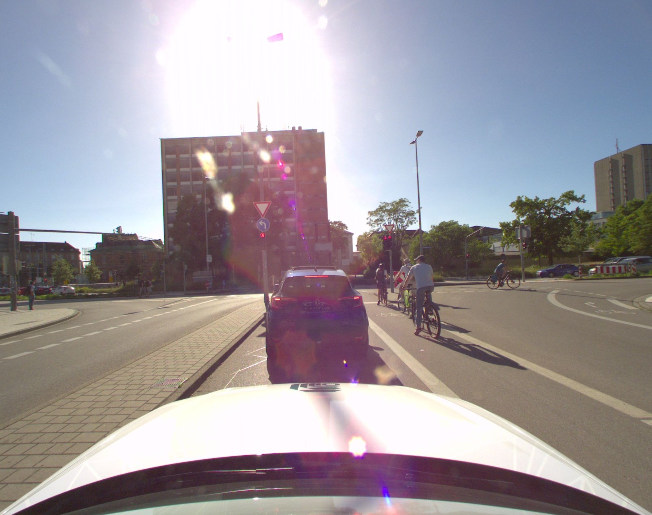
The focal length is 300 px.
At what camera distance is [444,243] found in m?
42.1

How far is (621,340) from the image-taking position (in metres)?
6.28

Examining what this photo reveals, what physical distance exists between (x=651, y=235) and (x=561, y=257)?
11979 millimetres

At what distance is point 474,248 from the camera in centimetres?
4663

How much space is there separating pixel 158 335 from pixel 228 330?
6.51 ft

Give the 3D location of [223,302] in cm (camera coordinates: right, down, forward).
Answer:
(-556, 239, 1596)

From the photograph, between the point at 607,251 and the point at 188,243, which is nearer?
the point at 188,243

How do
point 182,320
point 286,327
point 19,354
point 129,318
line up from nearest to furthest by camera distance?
point 286,327 → point 19,354 → point 182,320 → point 129,318

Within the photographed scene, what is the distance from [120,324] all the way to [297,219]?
234 feet

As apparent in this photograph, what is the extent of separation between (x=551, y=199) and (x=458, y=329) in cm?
5336

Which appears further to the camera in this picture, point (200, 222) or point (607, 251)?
point (607, 251)

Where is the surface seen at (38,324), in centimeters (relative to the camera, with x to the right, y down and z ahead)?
(-1035, 238, 1033)

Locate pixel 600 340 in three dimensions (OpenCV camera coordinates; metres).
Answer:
(5.44, 1.63, 6.33)

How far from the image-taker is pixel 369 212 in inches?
2723

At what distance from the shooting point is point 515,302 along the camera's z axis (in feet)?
41.0

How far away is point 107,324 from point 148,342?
4.55 meters

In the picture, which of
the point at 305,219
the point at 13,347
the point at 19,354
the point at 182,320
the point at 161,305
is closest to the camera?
the point at 19,354

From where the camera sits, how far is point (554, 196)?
1925 inches

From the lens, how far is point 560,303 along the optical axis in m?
11.7

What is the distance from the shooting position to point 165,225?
7741 centimetres

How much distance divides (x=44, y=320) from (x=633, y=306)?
21609 millimetres

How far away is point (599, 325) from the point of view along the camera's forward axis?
7.79 meters

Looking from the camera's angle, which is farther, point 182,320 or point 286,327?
point 182,320
